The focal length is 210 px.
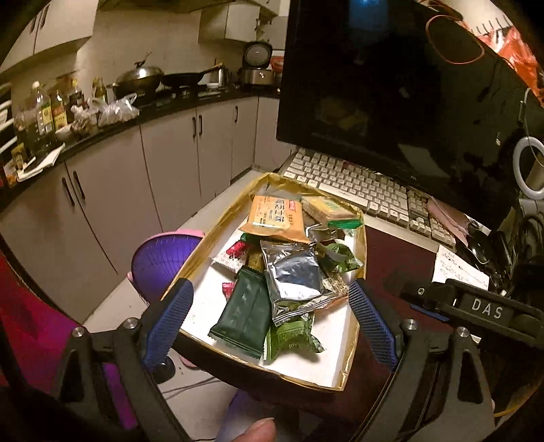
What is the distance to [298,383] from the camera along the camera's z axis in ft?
0.42

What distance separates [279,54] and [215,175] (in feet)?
4.57

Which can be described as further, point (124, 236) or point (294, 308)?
point (124, 236)

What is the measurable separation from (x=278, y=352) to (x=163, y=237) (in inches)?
15.24

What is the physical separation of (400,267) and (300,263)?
194mm

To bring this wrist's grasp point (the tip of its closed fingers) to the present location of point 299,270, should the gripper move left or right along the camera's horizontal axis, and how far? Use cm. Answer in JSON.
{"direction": "right", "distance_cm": 3.0}

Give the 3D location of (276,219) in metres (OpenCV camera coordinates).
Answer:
(0.007, -0.007, 0.245)

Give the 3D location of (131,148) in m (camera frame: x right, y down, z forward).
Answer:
(-0.577, -0.319, 0.689)

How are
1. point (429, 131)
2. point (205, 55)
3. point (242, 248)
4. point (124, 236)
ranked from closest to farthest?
point (242, 248) < point (429, 131) < point (124, 236) < point (205, 55)

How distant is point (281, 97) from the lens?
406 mm

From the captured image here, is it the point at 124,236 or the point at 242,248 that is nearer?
the point at 242,248

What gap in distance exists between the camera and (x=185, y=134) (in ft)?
3.15

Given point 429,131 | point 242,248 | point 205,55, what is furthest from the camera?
point 205,55

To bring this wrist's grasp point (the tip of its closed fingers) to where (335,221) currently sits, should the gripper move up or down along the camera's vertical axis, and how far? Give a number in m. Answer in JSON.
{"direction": "up", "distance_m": 0.040}

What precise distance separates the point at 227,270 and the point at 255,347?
0.10 m

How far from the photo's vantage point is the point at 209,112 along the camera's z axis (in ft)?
3.43

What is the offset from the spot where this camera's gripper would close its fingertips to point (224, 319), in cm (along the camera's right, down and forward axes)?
(-4.0, 4.9, 3.9)

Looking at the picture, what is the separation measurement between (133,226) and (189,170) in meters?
0.45

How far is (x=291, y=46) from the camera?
31.3 cm

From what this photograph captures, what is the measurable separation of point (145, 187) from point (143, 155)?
0.16 metres

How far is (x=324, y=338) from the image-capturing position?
0.641ft

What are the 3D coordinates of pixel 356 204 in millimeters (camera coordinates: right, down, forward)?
(162, -40, 370)

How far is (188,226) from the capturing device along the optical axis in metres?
1.25

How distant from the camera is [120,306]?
789 millimetres

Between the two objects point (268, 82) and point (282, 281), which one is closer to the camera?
point (282, 281)

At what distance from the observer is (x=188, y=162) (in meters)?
1.07

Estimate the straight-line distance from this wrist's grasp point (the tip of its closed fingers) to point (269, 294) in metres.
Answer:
0.07
